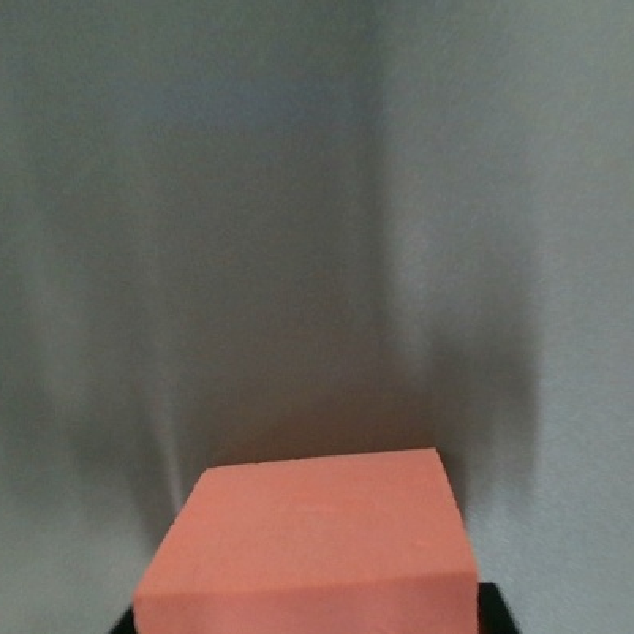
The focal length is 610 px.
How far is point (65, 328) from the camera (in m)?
0.165
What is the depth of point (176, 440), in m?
0.173
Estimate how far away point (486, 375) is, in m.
0.169
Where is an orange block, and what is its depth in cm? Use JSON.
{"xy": [305, 600], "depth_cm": 11.8}
